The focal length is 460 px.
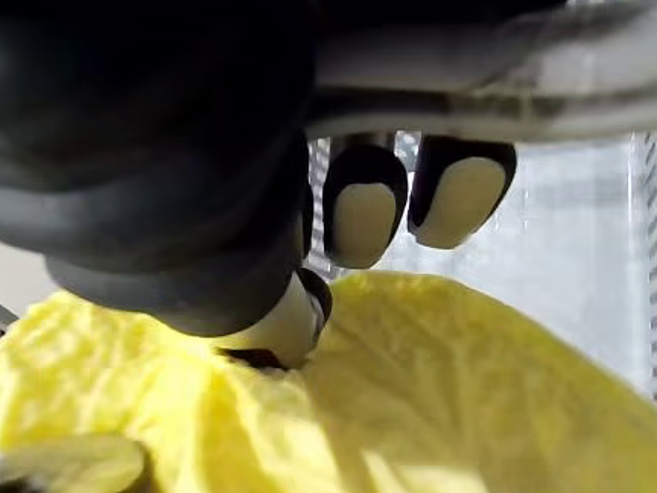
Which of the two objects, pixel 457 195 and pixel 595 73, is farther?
pixel 457 195

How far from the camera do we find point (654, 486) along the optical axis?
0.106 metres

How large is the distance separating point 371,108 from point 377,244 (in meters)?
0.039

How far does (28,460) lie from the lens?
0.088 m

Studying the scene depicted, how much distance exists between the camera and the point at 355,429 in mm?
109

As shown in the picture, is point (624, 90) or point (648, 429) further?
point (648, 429)

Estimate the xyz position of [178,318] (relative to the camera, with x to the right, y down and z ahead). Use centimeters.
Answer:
(-2.6, 1.3, 7.7)

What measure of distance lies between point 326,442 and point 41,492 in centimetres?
6.1

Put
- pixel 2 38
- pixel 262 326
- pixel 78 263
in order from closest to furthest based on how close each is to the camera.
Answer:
pixel 2 38
pixel 78 263
pixel 262 326

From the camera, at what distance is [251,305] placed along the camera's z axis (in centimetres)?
8.1

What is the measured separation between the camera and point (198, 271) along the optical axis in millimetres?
64

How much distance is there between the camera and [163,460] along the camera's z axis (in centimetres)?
10.4

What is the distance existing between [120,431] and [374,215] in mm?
84

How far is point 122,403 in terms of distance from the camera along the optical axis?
4.48 inches

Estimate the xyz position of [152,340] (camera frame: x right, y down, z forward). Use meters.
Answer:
(-0.049, 0.027, 0.124)

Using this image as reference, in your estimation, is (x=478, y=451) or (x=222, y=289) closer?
(x=222, y=289)

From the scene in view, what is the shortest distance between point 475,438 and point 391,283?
0.047m

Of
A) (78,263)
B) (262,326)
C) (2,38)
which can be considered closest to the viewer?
(2,38)

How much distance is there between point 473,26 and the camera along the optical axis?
6.9 cm

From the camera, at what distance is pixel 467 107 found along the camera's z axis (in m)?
0.075

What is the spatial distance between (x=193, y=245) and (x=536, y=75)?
5.4 centimetres

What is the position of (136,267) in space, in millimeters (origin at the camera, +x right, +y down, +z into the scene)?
(-26, 3, 60)

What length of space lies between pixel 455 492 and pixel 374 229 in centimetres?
6.0
